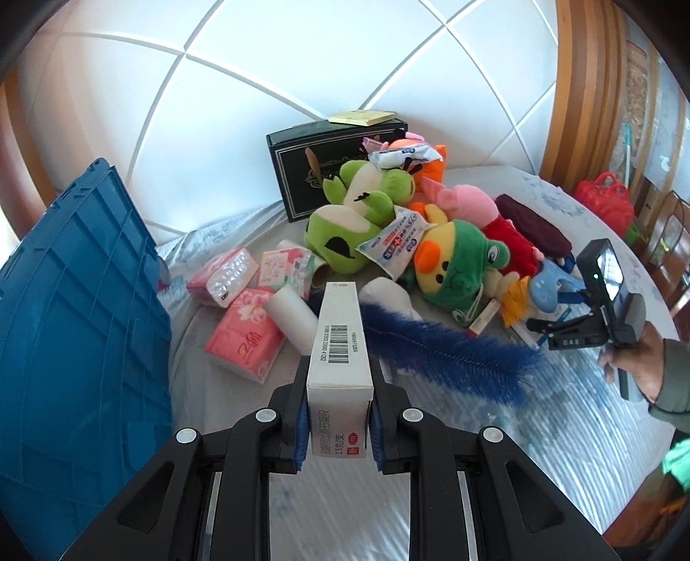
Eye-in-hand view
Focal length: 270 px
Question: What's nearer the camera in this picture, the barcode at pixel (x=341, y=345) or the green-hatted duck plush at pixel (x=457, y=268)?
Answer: The barcode.

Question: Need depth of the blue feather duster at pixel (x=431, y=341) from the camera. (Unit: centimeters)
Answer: Roughly 27.6 centimeters.

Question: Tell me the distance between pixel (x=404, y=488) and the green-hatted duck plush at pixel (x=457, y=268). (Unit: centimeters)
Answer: Roughly 27.4 centimeters.

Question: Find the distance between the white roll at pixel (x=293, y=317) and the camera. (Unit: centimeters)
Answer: Roughly 32.1 centimeters.

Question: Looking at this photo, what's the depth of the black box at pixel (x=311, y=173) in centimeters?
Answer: Roughly 49.0 centimeters.

